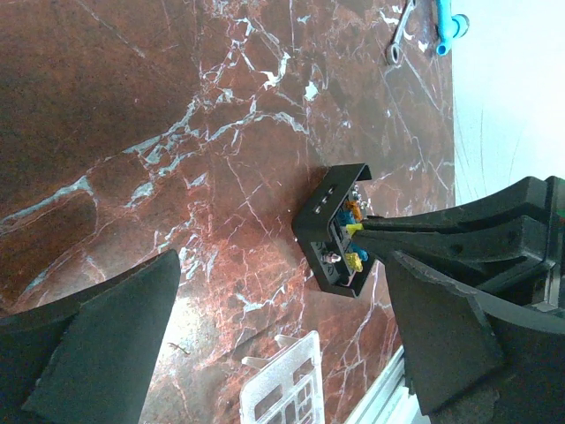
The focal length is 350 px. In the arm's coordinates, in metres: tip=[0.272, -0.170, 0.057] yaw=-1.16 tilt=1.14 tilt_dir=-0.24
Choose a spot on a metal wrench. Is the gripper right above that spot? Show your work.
Metal wrench: pixel (393, 52)
Where the gripper would land: (179, 241)
Error right in the image ≈ 0.307 m
Error up in the image ≈ 0.194 m
Image right, in the arm's axes = (cos(yaw), sin(yaw)) = (cos(-1.16), sin(-1.16)) = (0.399, -0.917)
Image up, in the arm's axes = (-sin(yaw), cos(yaw)) = (0.917, 0.399)
Move = error right * image right + error up * image up = 0.307 * (0.399, -0.917) + 0.194 * (0.917, 0.399) = (0.300, -0.204) m
Target = tip + move = (0.272, -0.170) + (0.300, -0.204) = (0.572, -0.374) m
Distance to move = sqrt(0.300^2 + (-0.204)^2) = 0.363 m
Lined up (within 0.02 m)? 0.363 >= 0.02, so no
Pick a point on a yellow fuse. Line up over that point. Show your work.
Yellow fuse: pixel (354, 261)
Where the gripper would land: (179, 241)
Error right in the image ≈ 0.147 m
Error up in the image ≈ -0.030 m
Image right, in the arm's axes = (cos(yaw), sin(yaw)) = (cos(-1.16), sin(-1.16)) = (0.399, -0.917)
Image up, in the arm's axes = (-sin(yaw), cos(yaw)) = (0.917, 0.399)
Move = error right * image right + error up * image up = 0.147 * (0.399, -0.917) + (-0.030) * (0.917, 0.399) = (0.031, -0.147) m
Target = tip + move = (0.272, -0.170) + (0.031, -0.147) = (0.303, -0.317) m
Distance to move = sqrt(0.031^2 + (-0.147)^2) = 0.150 m
Already lined up (within 0.02 m)? 0.150 >= 0.02, so no
